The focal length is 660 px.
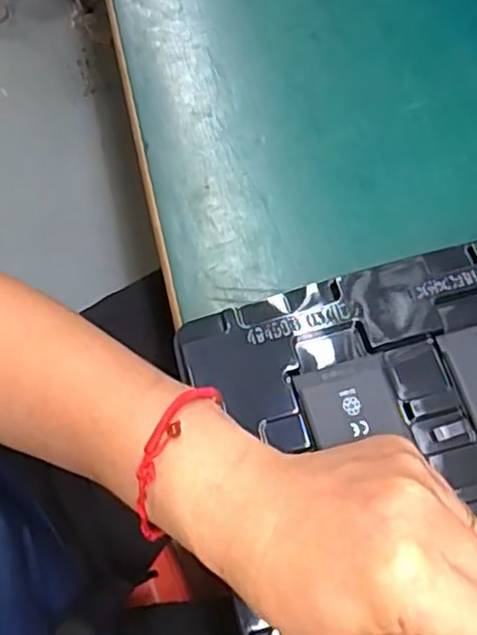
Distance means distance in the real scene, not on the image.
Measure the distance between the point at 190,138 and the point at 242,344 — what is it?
16.4cm

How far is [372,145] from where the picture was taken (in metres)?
0.430

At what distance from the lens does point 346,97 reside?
17.32 inches

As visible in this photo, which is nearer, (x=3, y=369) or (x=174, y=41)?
(x=3, y=369)

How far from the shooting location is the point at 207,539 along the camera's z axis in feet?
0.911

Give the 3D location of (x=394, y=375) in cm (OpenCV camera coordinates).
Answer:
(7.4, 2.5, 34.2)

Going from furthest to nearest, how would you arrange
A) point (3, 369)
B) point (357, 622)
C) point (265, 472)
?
1. point (3, 369)
2. point (265, 472)
3. point (357, 622)

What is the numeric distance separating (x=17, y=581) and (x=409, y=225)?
302mm

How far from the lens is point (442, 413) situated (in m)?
0.337

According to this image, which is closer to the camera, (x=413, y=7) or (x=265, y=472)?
(x=265, y=472)

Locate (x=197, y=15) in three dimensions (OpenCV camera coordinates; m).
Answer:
(-0.029, -0.229, 0.468)

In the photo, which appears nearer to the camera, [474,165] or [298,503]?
[298,503]

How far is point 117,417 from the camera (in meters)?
0.306

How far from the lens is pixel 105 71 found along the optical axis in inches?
50.69

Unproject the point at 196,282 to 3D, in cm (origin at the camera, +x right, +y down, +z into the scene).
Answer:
(-2.6, -2.2, 40.6)

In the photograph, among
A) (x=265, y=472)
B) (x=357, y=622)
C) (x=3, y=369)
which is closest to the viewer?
(x=357, y=622)

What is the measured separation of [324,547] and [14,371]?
164 mm

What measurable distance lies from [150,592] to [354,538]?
0.384 meters

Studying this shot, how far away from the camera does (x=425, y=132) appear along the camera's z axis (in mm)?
434

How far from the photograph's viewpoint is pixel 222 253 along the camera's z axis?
0.411m

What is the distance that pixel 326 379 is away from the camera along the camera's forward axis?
1.122 feet

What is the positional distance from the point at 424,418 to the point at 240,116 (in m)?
0.228

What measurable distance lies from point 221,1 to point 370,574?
39.9 cm
